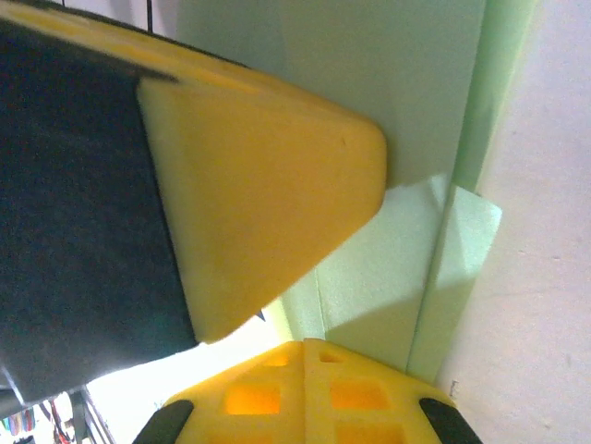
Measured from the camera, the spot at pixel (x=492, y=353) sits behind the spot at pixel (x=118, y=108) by 0.025m.
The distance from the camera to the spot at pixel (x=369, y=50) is 0.067m.
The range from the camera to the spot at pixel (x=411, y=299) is 0.070m.
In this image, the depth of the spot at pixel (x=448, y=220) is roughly 0.063m.
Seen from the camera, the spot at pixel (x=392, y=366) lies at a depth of 0.076m.
